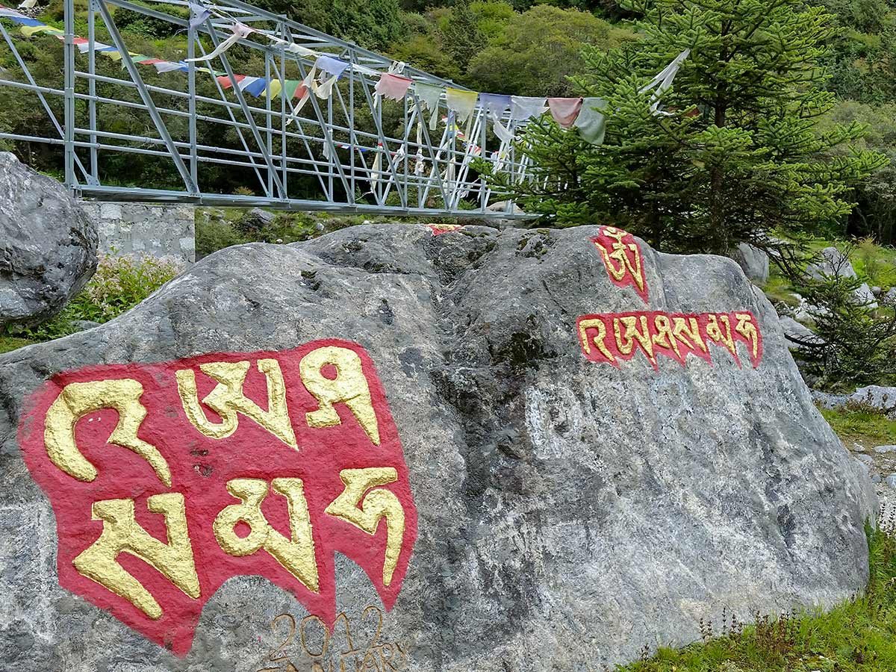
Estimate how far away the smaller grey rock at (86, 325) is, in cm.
768.8
